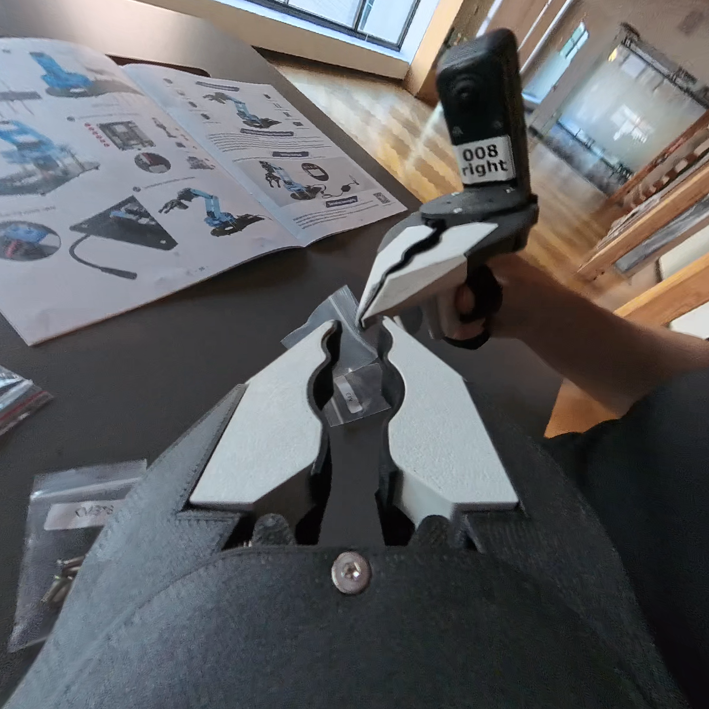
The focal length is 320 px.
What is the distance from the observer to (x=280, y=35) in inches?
128.69

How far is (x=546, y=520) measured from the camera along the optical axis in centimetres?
6.0

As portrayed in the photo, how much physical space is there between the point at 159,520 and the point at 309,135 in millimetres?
507

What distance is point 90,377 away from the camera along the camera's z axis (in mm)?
175

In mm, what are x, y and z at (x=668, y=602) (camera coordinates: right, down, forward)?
(156, 123, 156)

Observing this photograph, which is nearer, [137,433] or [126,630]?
[126,630]

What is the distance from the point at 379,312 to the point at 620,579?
4.96 inches

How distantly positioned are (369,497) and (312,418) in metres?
0.141

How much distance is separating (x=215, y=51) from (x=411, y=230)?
0.498 metres

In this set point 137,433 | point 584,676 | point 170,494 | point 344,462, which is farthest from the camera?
point 344,462

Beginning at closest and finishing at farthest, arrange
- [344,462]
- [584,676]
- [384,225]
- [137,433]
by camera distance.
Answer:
[584,676]
[137,433]
[344,462]
[384,225]

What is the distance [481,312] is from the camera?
7.95 inches

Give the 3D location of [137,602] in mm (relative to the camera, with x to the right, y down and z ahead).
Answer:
(-34, 39, 52)

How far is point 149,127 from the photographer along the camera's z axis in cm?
28.8

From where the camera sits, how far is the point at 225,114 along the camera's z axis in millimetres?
372

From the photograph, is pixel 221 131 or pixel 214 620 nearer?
pixel 214 620

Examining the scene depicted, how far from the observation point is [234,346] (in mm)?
220

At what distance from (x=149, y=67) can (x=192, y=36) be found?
177mm

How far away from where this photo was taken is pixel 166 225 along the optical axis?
0.246 m

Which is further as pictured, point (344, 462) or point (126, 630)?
point (344, 462)

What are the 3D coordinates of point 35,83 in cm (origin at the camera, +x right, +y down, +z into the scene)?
(-26.0, -22.2, 26.4)

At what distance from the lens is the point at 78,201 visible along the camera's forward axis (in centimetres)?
22.8

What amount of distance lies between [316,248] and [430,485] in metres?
0.285
